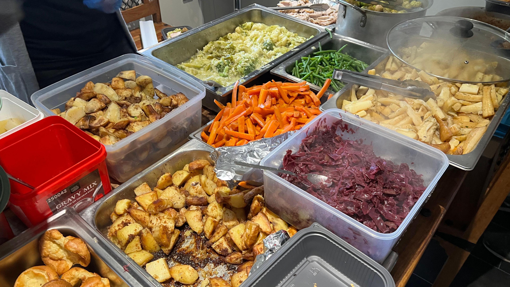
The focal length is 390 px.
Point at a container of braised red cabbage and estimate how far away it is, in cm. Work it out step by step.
Location: (354, 184)
Edges: (260, 164), (433, 188)
Apparent span = sqrt((433 - 260)^2 + (188 - 164)^2) = 175 px
Real span: about 28.7 cm
Distance from the camera = focal length * real span / apparent span = 390 * 28.7 / 175 = 64.0 cm
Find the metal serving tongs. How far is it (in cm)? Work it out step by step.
Location: (386, 84)
Edges: (333, 73), (435, 95)
Apparent span = sqrt((435 - 333)^2 + (95 - 73)^2) = 104 px
Real span: about 23.1 cm
Distance from the camera = focal length * real span / apparent span = 390 * 23.1 / 104 = 86.6 cm
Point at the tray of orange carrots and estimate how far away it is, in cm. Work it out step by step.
Location: (261, 113)
Edges: (190, 136), (332, 94)
Apparent span = sqrt((332 - 190)^2 + (136 - 94)^2) = 148 px
Real span: about 33.2 cm
Distance from the camera = focal length * real span / apparent span = 390 * 33.2 / 148 = 87.5 cm
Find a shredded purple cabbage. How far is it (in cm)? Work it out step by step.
Location: (355, 179)
Edges: (289, 149), (411, 207)
Apparent span = sqrt((411 - 289)^2 + (207 - 149)^2) = 135 px
Real span: about 22.1 cm
Distance from the camera = focal length * real span / apparent span = 390 * 22.1 / 135 = 63.8 cm
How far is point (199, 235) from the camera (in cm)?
69.7
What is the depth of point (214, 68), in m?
1.16
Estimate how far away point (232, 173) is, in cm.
66.3
